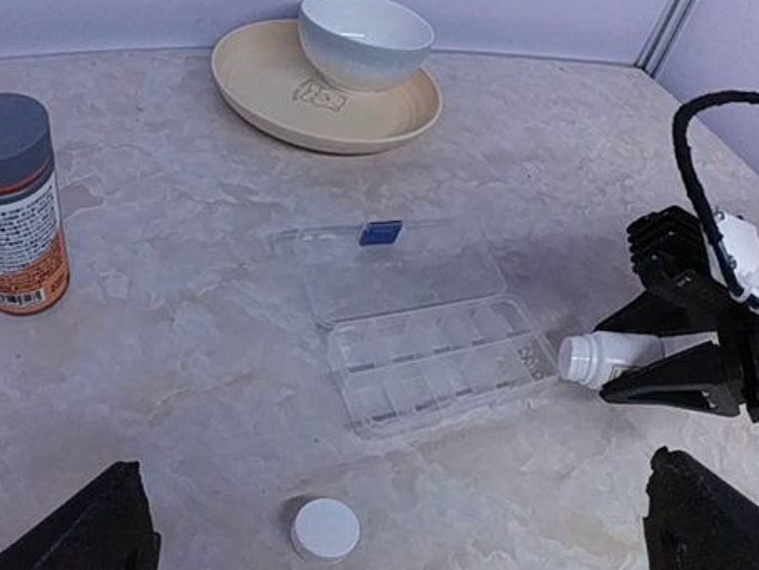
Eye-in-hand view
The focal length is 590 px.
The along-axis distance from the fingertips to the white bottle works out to 17.2 centimeters.
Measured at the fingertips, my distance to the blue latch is 29.1 centimeters.
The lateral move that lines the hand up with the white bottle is 11.1 centimeters to the right.
